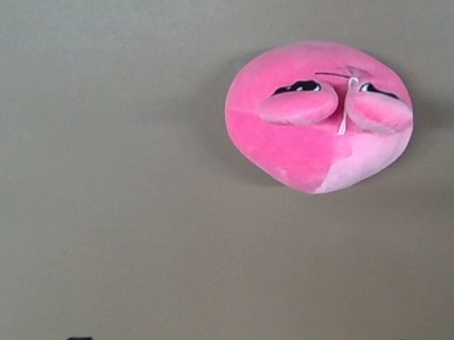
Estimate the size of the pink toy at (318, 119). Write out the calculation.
True span ≈ 13.7 cm
Edge pixels: (318, 42), (318, 192)
Span in the image = 192 - 42 = 150 px
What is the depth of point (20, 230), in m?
0.612
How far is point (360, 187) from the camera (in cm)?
57.4
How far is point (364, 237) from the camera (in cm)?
58.9
